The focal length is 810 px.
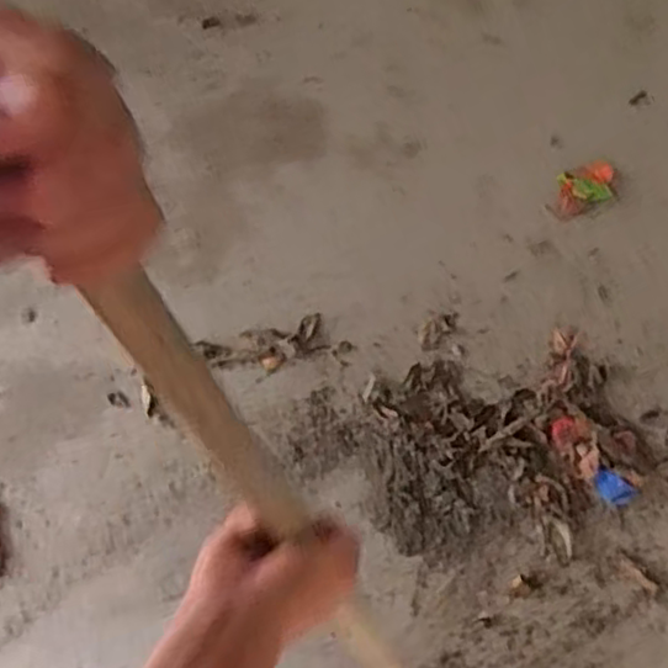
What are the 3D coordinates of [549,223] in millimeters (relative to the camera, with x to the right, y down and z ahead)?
(369, -189, 1355)

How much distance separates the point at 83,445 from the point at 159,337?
1.04 m

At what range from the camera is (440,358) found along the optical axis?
4.236ft

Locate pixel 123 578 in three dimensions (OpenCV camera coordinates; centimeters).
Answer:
(-29.1, 33.9, 121.3)

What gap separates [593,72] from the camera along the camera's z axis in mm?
1497

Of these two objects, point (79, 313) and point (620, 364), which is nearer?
point (620, 364)

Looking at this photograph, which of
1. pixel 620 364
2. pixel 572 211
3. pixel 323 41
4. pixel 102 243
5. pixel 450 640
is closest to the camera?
pixel 102 243

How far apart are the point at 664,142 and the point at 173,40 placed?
0.97 m

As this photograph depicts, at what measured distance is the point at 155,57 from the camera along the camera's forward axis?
160.0cm

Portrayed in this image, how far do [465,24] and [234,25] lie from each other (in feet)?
1.53

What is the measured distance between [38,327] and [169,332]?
1.15 m

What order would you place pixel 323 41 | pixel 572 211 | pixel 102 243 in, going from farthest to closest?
pixel 323 41 > pixel 572 211 > pixel 102 243

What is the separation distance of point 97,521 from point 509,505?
1.965 ft

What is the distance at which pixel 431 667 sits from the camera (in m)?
1.11

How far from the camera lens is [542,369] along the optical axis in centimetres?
125.1

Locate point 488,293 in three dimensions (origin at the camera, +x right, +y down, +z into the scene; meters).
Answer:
(0.256, -0.067, 1.326)

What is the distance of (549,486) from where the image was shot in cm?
116.5

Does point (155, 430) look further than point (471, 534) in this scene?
Yes

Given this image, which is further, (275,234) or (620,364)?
(275,234)

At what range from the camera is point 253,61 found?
159.3 cm

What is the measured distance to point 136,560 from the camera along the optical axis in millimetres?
1221

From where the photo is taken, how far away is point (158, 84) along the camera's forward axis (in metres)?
1.58

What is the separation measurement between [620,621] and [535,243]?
59.7 cm
